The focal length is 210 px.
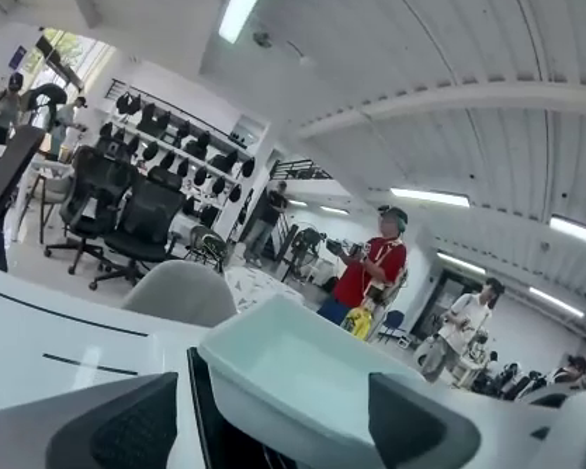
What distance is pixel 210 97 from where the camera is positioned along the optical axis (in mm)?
7400

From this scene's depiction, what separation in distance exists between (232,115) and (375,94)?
24.418 feet

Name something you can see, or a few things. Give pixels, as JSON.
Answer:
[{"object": "pan", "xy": [308, 388]}]

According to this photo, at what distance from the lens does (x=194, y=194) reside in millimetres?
2698

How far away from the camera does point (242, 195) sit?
3230 millimetres

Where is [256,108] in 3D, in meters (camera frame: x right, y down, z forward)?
(-0.562, -2.088, 3.338)

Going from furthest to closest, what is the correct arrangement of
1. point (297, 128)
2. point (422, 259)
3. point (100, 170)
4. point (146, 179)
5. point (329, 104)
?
point (422, 259) → point (297, 128) → point (329, 104) → point (146, 179) → point (100, 170)

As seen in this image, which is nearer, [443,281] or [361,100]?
[361,100]

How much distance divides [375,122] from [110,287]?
351.8cm

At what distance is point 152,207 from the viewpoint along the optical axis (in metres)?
1.818

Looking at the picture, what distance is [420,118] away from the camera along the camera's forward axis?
7.151 feet

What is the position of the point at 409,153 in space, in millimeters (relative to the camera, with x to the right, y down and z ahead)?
(1662, -1200, 2892)

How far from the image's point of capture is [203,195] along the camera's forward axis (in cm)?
275.2

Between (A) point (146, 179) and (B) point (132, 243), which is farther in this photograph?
(A) point (146, 179)

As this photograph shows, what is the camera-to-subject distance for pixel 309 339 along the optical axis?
0.216m

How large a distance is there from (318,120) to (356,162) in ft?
3.639

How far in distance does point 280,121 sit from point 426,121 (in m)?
2.277

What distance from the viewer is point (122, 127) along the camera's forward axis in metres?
2.080
